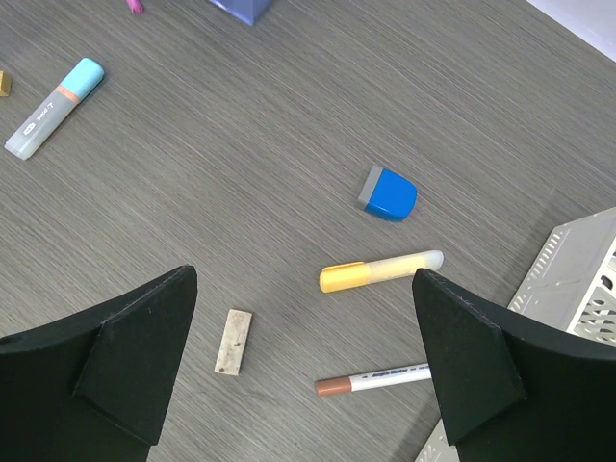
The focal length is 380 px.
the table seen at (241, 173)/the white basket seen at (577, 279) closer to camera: The white basket.
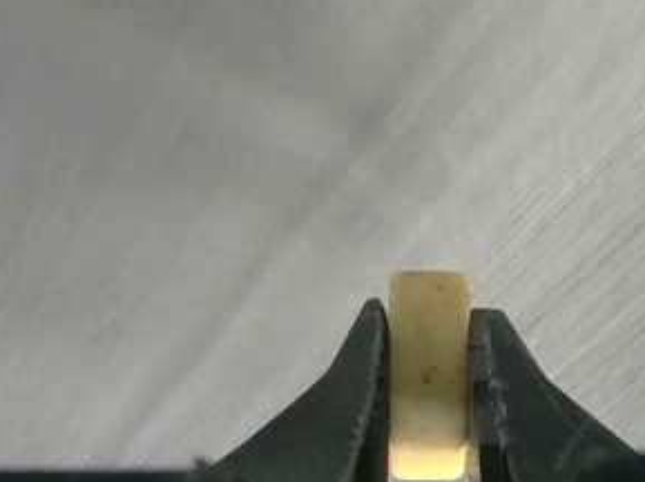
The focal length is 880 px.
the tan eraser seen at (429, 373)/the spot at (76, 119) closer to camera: The tan eraser seen at (429, 373).
